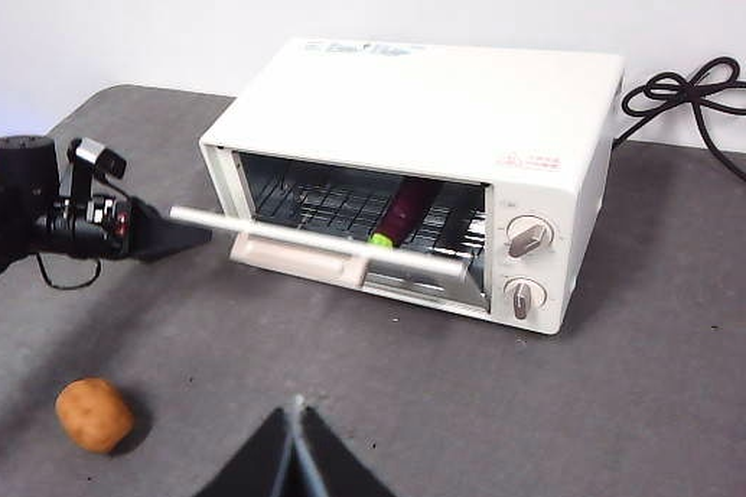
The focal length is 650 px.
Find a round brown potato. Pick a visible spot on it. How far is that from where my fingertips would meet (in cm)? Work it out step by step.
Where the fingertips would meet: at (295, 422), depth ≈ 13.4 cm
Round brown potato: at (93, 413), depth ≈ 62.6 cm
Ahead = object depth − fingertip depth = 62.6 − 13.4 = 49.2 cm
Right of the fingertips ≈ -19.5 cm
Down from the fingertips ≈ 8.7 cm
Straight-line distance = √(ahead² + right² + down²) = √(49.2² + (-19.5)² + 8.7²) = 53.6 cm
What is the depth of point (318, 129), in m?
0.622
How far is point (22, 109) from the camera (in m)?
1.421
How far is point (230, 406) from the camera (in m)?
0.668
